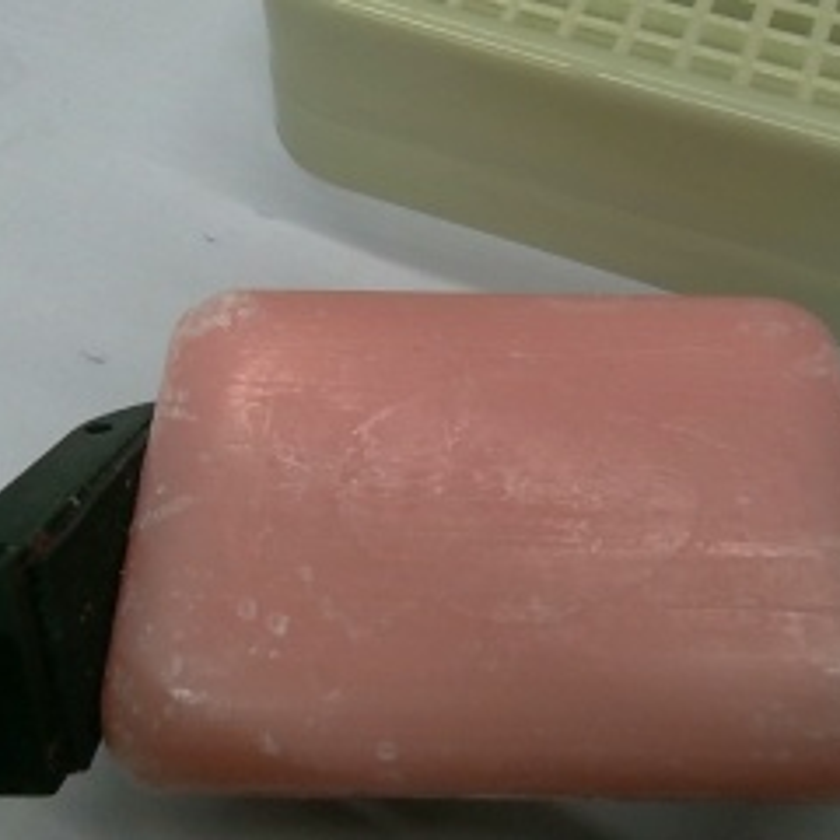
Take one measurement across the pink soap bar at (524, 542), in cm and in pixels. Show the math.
Physical size ≈ 4.7 cm
Edge pixels: (522, 791), (527, 298)
Apparent size = √((527 − 522)² + (791 − 298)²) = 493 px
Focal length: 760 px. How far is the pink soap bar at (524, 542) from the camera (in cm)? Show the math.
Depth = focal length × physical size ÷ apparent size = 760 × 4.7 ÷ 493 = 7.2 cm
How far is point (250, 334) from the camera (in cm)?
7.9
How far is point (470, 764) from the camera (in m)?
0.061
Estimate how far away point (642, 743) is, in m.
0.061
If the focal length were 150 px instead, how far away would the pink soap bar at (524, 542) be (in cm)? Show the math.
Depth = focal length × physical size ÷ apparent size = 150 × 4.7 ÷ 493 = 1.4 cm
